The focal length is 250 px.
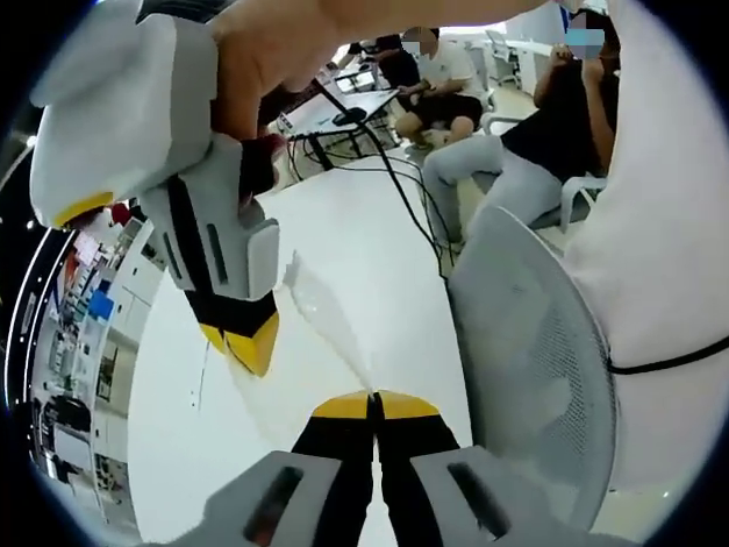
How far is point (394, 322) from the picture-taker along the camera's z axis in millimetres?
385

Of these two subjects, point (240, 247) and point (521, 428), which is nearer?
point (240, 247)

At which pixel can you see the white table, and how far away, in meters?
[341, 229], 0.557 meters

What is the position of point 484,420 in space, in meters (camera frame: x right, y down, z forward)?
(0.161, 0.199, 0.261)

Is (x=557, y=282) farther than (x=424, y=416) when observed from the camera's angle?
Yes

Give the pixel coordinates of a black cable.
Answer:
(398, 186)

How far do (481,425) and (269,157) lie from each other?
1.201 ft

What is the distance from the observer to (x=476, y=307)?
0.322 meters

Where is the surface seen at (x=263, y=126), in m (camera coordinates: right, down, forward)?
(-0.063, -0.090, 0.123)

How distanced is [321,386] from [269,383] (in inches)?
4.53

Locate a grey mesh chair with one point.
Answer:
(527, 346)

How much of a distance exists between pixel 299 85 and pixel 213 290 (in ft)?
0.385

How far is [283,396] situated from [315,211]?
1.520 feet

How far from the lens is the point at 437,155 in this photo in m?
0.933

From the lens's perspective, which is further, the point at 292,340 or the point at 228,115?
the point at 292,340

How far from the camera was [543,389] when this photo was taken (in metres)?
0.194

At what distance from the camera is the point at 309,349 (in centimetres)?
41.4

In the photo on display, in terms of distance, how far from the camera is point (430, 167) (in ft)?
3.190

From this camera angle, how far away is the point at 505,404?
0.790ft

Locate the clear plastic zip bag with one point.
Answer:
(327, 320)

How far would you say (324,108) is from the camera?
700 millimetres
